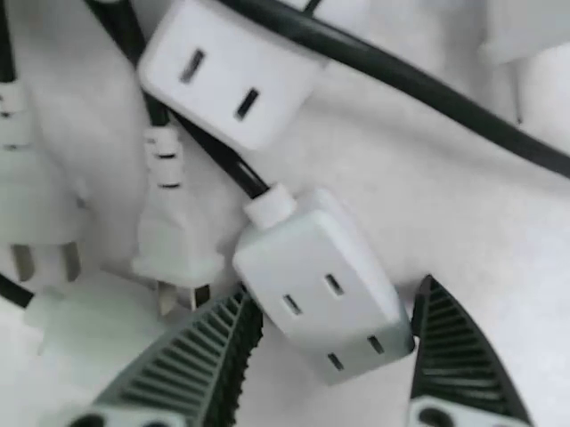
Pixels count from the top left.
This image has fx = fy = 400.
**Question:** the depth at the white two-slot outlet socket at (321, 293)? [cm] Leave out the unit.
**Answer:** 10.9

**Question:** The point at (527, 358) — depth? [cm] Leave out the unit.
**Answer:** 13.0

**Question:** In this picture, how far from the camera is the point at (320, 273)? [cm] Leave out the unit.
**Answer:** 10.7

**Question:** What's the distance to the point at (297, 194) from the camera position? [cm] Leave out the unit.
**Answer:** 10.8

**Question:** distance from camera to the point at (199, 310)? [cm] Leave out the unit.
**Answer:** 10.5

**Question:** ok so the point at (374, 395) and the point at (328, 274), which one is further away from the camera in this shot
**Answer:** point at (374, 395)

